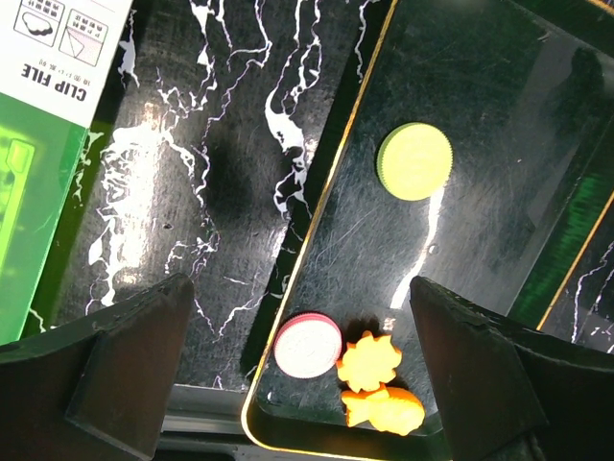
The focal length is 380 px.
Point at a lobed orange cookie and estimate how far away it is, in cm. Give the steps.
Location: (367, 365)
Edge pixels: (343, 380), (392, 345)
Size in pixels = √((392 − 343)² + (380 − 345)²) = 60 px
Real size ≈ 4.0 cm
Depth = focal length × real size ÷ size in pixels = 380 × 4.0 ÷ 60 = 25.3 cm
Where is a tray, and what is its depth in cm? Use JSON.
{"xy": [514, 90], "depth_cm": 22.4}
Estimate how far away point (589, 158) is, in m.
0.247
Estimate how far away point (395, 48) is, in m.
0.205
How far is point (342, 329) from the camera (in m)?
0.251
